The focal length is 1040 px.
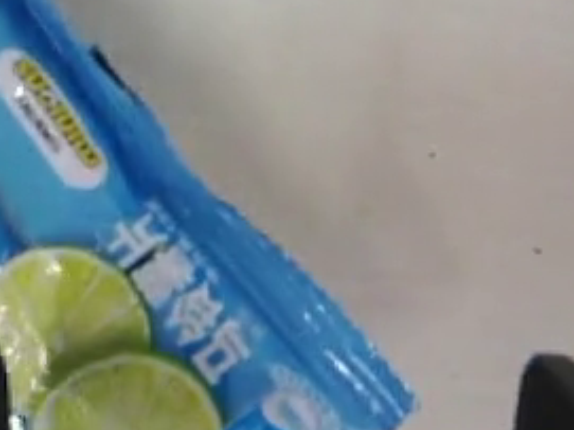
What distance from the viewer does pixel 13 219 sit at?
5.31 inches

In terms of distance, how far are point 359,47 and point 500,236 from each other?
0.131 ft

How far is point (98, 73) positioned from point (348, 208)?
5.5cm

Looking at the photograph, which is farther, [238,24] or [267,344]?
[238,24]

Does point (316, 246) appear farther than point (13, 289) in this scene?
Yes

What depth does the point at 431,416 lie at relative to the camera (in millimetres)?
183

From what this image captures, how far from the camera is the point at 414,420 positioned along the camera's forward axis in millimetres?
183

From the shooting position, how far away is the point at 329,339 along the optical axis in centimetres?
14.6

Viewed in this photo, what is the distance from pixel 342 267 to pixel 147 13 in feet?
0.175

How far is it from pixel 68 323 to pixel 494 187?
0.077m

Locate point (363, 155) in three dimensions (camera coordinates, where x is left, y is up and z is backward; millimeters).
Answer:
(-13, 10, -174)

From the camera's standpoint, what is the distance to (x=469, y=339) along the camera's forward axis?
18.1 centimetres

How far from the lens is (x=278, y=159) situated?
0.568ft

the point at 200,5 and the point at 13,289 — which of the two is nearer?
the point at 13,289

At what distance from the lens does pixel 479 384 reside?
0.182 meters

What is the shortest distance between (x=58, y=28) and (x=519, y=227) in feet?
0.278

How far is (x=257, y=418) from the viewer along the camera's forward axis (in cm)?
14.2

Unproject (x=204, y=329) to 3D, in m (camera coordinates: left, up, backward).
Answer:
(0.011, -0.015, -0.139)

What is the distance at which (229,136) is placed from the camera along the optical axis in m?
0.172

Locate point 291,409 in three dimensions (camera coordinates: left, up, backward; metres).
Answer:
(0.000, -0.026, -0.143)
